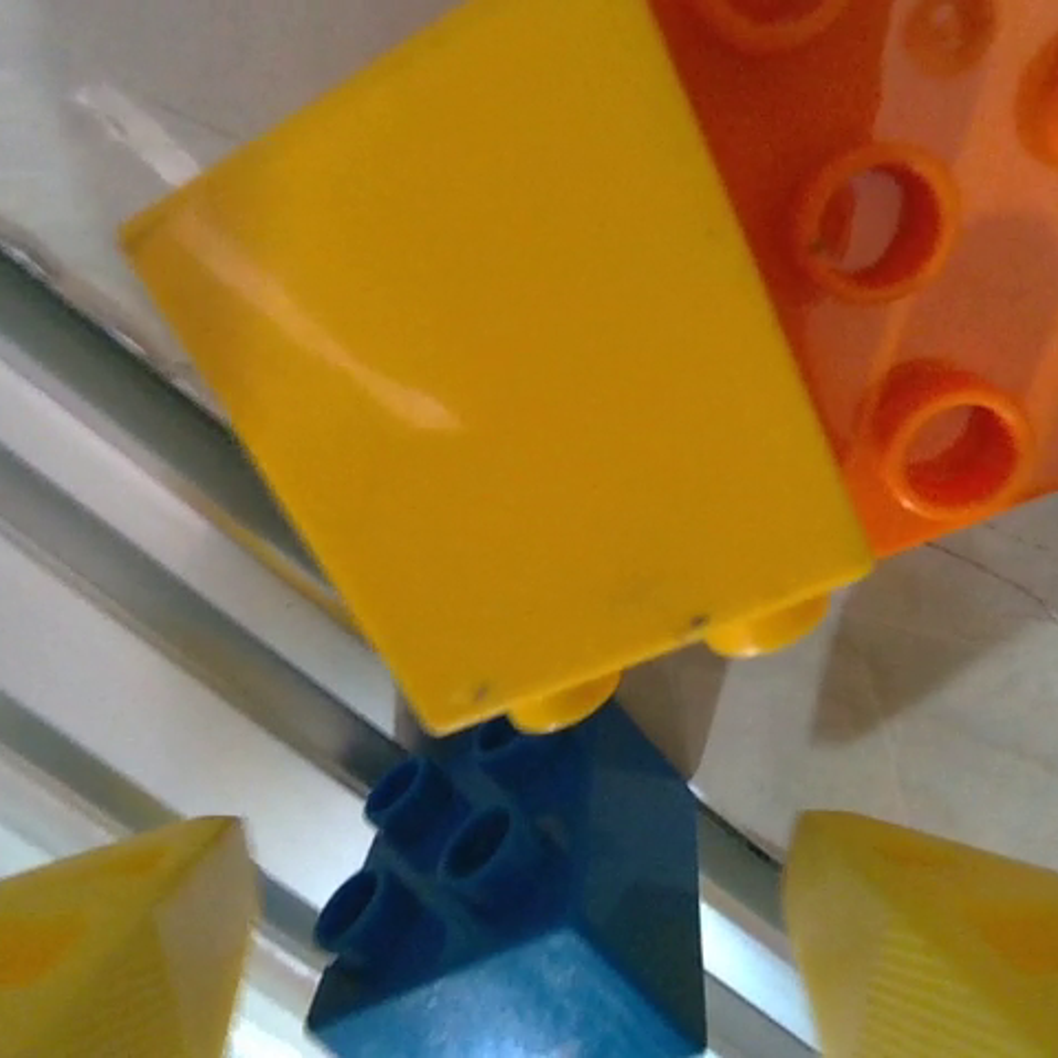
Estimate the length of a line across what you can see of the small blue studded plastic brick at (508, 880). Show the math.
True size ≈ 3.5 cm
Endpoints: (347, 880), (697, 880)
Size in the image = 697 - 347 = 350 px
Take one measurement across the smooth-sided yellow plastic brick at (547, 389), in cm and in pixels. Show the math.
True size ≈ 3.8 cm
Endpoints: (356, 79), (700, 638)
Size in the image = √((700 - 356)² + (638 - 79)²) = 656 px
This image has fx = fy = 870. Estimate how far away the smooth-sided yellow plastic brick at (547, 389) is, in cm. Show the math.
Distance from the camera = focal length · true size / size in the image = 870 · 3.8 / 656 = 5.0 cm
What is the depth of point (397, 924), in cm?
8.0
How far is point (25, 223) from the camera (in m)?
0.081
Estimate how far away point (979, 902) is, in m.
0.070
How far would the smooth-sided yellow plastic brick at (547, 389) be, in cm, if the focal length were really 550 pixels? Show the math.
Distance from the camera = focal length · true size / size in the image = 550 · 3.8 / 656 = 3.2 cm
